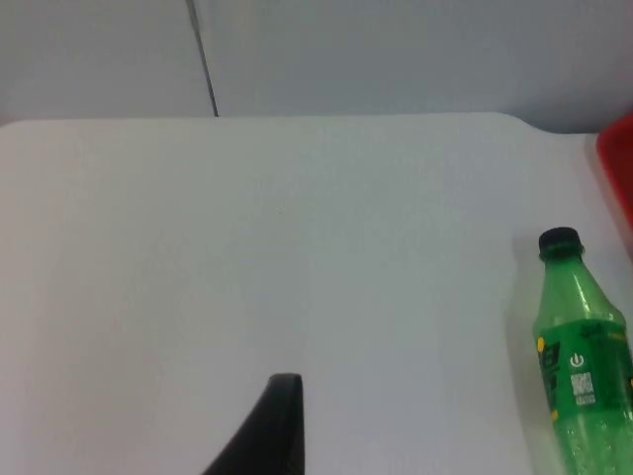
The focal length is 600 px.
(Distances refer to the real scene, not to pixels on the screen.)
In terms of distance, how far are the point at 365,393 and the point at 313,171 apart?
20.0cm

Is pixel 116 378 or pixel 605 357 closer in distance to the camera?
pixel 605 357

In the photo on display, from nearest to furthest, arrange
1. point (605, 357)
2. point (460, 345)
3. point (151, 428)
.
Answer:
point (605, 357) < point (151, 428) < point (460, 345)

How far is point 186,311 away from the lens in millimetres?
463

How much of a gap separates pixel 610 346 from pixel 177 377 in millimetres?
292

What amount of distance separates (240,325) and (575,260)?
0.816ft

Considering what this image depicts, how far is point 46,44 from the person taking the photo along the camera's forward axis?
48.5 centimetres

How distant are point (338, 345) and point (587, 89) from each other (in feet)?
1.053

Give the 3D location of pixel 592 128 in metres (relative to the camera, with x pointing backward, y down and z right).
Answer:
(-0.582, -0.114, 0.259)

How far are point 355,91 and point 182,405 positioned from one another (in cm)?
29.9

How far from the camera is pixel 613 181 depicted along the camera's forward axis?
508 mm

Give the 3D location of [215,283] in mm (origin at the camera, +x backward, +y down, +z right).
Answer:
(-475, 28, -82)

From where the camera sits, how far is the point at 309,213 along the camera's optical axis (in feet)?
1.667

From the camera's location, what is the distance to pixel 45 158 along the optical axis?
0.538m

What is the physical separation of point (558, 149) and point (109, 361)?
0.412 metres

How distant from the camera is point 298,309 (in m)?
0.464

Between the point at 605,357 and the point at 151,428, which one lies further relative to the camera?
the point at 151,428

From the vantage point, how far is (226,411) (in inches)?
16.70

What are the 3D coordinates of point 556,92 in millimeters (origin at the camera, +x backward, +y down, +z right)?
(-543, -138, 209)

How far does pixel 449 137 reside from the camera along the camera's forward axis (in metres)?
0.549

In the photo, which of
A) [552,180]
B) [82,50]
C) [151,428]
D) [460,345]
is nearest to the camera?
[151,428]

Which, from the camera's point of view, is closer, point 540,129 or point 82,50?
point 82,50

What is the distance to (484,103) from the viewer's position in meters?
0.552
